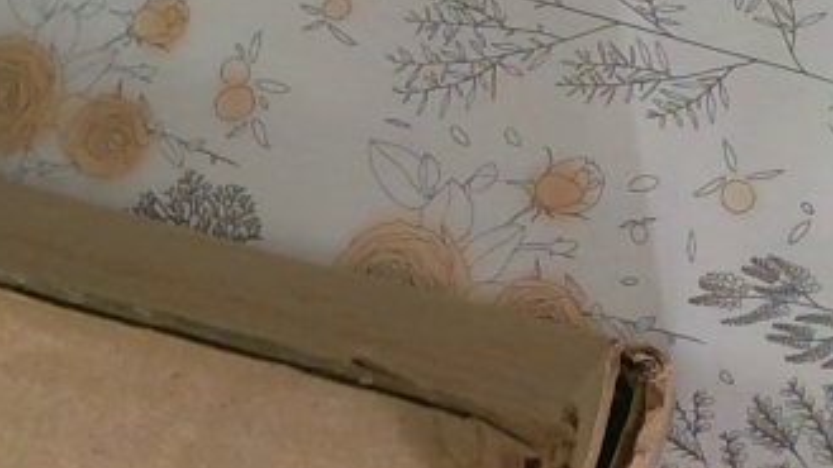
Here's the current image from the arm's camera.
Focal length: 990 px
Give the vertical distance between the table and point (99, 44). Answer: It's 0.0 in up.
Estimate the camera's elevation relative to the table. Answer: The camera is at 10.6 in.
